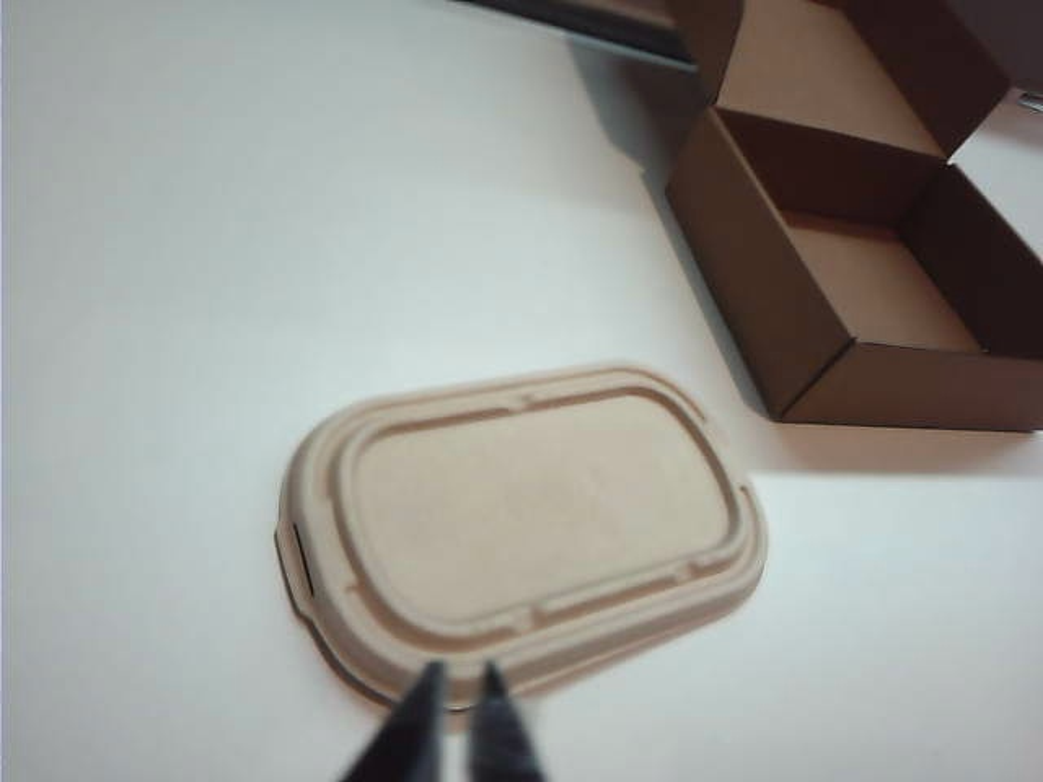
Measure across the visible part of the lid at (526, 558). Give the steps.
Actual span ≈ 11.6 cm
Edges: (475, 386), (561, 675)
Apparent span = √((561 - 475)² + (675 - 386)²) = 302 px
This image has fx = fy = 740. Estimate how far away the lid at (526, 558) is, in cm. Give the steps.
Depth = focal length × actual span / apparent span = 740 × 11.6 / 302 = 28.4 cm
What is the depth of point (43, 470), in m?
0.238
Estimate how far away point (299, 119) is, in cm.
40.2
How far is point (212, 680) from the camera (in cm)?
21.6
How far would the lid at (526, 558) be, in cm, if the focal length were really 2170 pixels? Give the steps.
Depth = focal length × actual span / apparent span = 2170 × 11.6 / 302 = 83.4 cm
